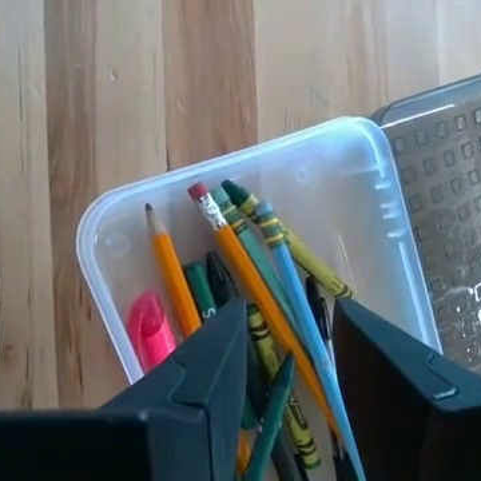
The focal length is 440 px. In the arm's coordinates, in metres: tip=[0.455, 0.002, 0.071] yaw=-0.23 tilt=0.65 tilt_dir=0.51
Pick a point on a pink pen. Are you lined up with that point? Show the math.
Pink pen: pixel (150, 333)
Where the gripper would land, going straight down: (189, 299)
Offset right in the picture: about -0.016 m
Offset up in the picture: about -0.012 m
Picture right, in the arm's axes = (cos(yaw), sin(yaw)) = (cos(-0.23), sin(-0.23)) = (0.974, -0.228)
Picture up, in the arm's axes = (-sin(yaw), cos(yaw)) = (0.228, 0.974)
Move = offset right * picture right + offset up * picture up = -0.016 * (0.974, -0.228) + (-0.012) * (0.228, 0.974) = (-0.018, -0.008) m
Target = tip + move = (0.455, 0.002) + (-0.018, -0.008) = (0.437, -0.006) m
Length of the move = sqrt((-0.018)^2 + (-0.008)^2) = 0.01970 m
Lined up (within 0.02 m)? 0.01970 < 0.02, so yes
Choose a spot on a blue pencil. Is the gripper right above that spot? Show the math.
Blue pencil: pixel (269, 222)
Where the gripper would land, going straight down: (189, 299)
Offset right in the picture: about 0.033 m
Offset up in the picture: about 0.031 m
Picture right, in the arm's axes = (cos(yaw), sin(yaw)) = (cos(-0.23), sin(-0.23)) = (0.974, -0.228)
Picture up, in the arm's axes = (-sin(yaw), cos(yaw)) = (0.228, 0.974)
Move = offset right * picture right + offset up * picture up = 0.033 * (0.974, -0.228) + 0.031 * (0.228, 0.974) = (0.039, 0.023) m
Target = tip + move = (0.455, 0.002) + (0.039, 0.023) = (0.494, 0.025) m
Length of the move = sqrt(0.039^2 + 0.023^2) = 0.045 m
Lined up (within 0.02 m)? 0.045 >= 0.02, so no
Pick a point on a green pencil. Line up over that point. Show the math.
Green pencil: pixel (281, 388)
Where the gripper would land, going straight down: (189, 299)
Offset right in the picture: about 0.040 m
Offset up in the picture: about -0.038 m
Picture right, in the arm's axes = (cos(yaw), sin(yaw)) = (cos(-0.23), sin(-0.23)) = (0.974, -0.228)
Picture up, in the arm's axes = (-sin(yaw), cos(yaw)) = (0.228, 0.974)
Move = offset right * picture right + offset up * picture up = 0.040 * (0.974, -0.228) + (-0.038) * (0.228, 0.974) = (0.030, -0.046) m
Target = tip + move = (0.455, 0.002) + (0.030, -0.046) = (0.485, -0.044) m
Length of the move = sqrt(0.030^2 + (-0.046)^2) = 0.055 m
Already lined up (within 0.02 m)? 0.055 >= 0.02, so no
